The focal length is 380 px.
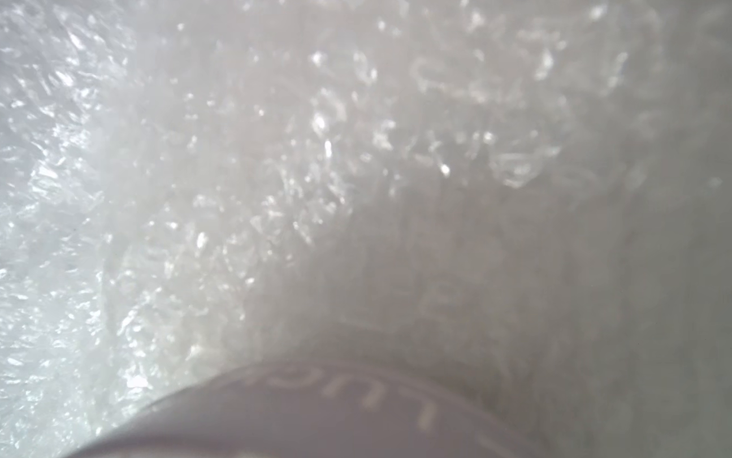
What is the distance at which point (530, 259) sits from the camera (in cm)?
8.5

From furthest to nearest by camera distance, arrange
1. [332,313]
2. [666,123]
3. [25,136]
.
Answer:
[25,136], [332,313], [666,123]

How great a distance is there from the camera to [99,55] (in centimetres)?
11.4

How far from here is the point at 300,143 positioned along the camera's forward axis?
0.321 ft

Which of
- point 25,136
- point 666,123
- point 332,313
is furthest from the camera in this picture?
point 25,136

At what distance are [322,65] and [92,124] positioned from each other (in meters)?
0.079

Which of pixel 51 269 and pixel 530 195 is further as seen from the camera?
pixel 51 269

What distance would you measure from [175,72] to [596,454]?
138mm

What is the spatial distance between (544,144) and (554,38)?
0.019 metres

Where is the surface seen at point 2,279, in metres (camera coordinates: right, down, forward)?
(-0.144, 0.019, 0.143)

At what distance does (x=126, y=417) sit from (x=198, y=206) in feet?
0.268

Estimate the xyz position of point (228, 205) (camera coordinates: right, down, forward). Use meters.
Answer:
(-0.039, -0.006, 0.106)

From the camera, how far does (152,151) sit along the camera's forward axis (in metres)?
0.112

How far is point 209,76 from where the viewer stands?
0.339ft

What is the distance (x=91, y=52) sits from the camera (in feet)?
0.379

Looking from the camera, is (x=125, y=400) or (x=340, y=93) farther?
(x=125, y=400)

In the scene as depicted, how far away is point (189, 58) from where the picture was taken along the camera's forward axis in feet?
0.344

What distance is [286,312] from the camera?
105 mm

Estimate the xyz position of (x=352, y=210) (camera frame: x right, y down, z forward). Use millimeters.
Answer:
(-3, -4, 96)

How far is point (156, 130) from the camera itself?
0.364 ft

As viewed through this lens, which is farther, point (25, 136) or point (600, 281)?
point (25, 136)

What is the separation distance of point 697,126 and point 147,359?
0.156 meters

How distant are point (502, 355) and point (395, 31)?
0.073 meters
